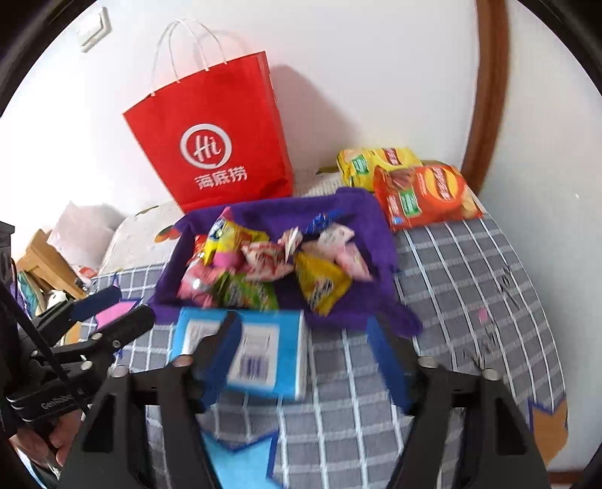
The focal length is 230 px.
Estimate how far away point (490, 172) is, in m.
0.427
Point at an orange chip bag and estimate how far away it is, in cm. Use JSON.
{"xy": [418, 196], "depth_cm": 32.9}
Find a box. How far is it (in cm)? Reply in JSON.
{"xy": [270, 359], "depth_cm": 20.8}
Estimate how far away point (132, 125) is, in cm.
24.0
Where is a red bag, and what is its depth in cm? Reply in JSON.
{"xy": [210, 133], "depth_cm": 28.6}
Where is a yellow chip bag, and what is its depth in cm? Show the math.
Location: (324, 282)
Opposite edges: (294, 262), (338, 299)
Size in the image = √((338 − 294)² + (299 − 262)²) = 57 px
Actual size ≈ 7.3 cm
Depth = focal length × actual size / size in the image = 230 × 7.3 / 57 = 29.5 cm
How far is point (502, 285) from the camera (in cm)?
26.0
